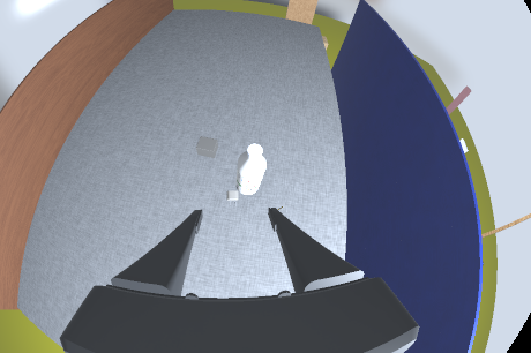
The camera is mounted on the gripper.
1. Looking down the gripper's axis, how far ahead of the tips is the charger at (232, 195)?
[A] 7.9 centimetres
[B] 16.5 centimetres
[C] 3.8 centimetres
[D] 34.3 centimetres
[D]
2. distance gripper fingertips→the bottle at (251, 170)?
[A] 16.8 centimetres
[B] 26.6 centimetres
[B]
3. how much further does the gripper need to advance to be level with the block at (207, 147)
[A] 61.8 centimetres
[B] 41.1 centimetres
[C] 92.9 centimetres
[B]
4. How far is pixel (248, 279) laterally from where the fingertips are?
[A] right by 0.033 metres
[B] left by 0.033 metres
[A]
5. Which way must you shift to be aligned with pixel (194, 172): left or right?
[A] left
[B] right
[A]
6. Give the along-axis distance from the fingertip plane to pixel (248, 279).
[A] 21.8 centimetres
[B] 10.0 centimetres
[A]
